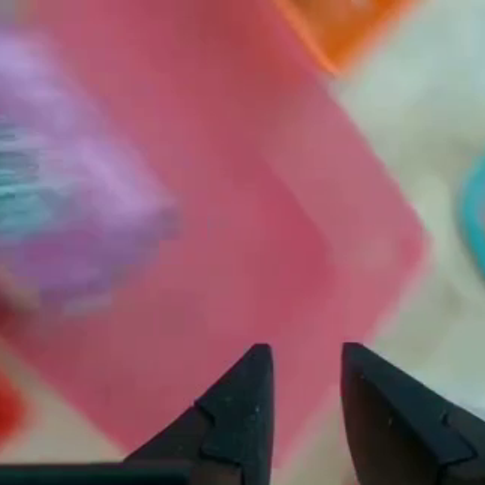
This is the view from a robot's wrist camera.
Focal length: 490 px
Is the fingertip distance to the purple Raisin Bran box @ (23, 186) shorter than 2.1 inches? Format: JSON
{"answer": false}

